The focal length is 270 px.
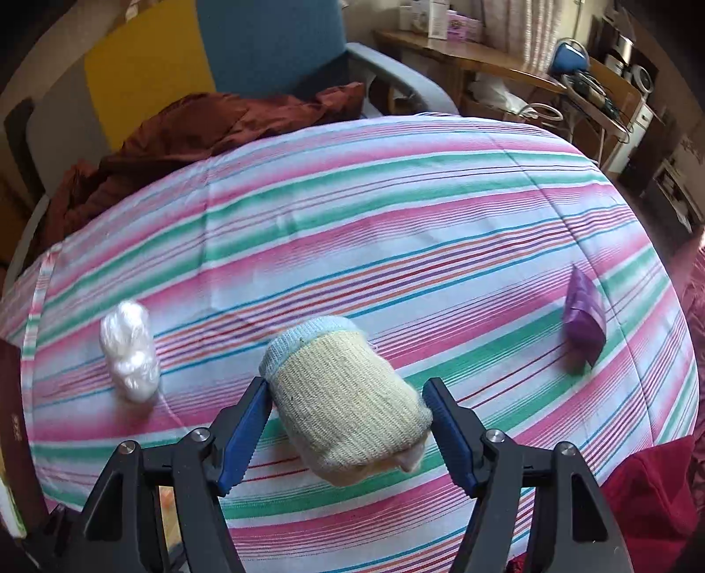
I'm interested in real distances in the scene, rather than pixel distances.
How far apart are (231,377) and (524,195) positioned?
29.9cm

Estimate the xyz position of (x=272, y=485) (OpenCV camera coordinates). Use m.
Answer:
(-0.042, 0.101, 0.126)

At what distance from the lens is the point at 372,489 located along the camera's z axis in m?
0.123

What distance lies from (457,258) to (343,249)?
8.3cm

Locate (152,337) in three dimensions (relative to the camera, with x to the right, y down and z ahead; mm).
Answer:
(-134, 21, 151)

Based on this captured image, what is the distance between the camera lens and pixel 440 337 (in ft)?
0.522

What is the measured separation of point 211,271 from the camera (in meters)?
0.187

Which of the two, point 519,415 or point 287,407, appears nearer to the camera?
point 287,407

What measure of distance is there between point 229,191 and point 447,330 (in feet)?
0.729

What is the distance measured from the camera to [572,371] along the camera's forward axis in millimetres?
140

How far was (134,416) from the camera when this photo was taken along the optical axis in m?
0.141

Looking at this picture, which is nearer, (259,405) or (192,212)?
(259,405)

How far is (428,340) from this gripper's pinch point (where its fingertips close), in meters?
0.059

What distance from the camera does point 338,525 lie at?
0.114 metres

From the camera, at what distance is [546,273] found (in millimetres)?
173

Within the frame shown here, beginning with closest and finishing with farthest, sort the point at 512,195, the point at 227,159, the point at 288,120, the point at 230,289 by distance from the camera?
the point at 230,289, the point at 512,195, the point at 227,159, the point at 288,120

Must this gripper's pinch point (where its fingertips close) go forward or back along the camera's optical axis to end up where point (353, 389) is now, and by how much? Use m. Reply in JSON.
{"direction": "back", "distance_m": 0.030}

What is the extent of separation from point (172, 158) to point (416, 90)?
15.77 inches

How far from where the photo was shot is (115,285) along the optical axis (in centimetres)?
18.8

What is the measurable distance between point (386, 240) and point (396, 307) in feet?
0.172

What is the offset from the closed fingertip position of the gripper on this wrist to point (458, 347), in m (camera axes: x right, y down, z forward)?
(0.068, -0.012, 0.026)

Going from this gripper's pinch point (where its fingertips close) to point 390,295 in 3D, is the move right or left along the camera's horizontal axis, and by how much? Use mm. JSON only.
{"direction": "right", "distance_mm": 27}

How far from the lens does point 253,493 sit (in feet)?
0.405

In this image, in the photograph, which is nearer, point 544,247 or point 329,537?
point 329,537

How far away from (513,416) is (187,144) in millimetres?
483

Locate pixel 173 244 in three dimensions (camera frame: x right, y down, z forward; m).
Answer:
(-0.154, -0.056, 0.201)

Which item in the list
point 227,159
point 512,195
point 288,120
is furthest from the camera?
point 288,120
